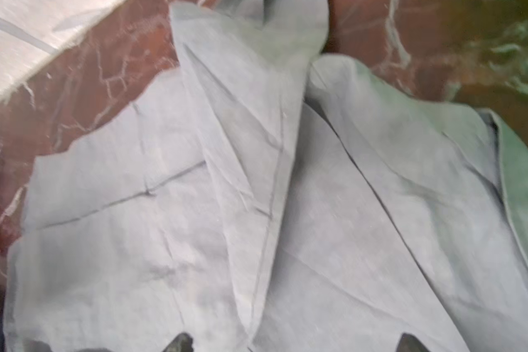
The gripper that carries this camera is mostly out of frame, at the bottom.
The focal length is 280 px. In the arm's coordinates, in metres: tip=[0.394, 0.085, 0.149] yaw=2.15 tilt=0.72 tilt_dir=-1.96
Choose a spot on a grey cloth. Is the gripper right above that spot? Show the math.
Grey cloth: pixel (270, 258)
Where the gripper would land: (362, 278)
Offset right in the image ≈ -0.057 m
Offset up in the image ≈ 0.015 m
Image right, in the arm's axes = (cos(yaw), sin(yaw)) = (cos(2.15), sin(2.15)) = (-0.547, 0.837)
Image up, in the arm's axes = (-sin(yaw), cos(yaw)) = (-0.837, -0.547)
Move = offset right × image right + offset up × image up = -0.057 × (-0.547, 0.837) + 0.015 × (-0.837, -0.547) = (0.019, -0.056) m
Target = tip + move = (0.394, 0.085) + (0.019, -0.056) = (0.413, 0.029) m
Length of the move = √(0.019² + (-0.056)²) = 0.059 m
Lined up (within 0.02 m)? 0.059 ≥ 0.02, so no
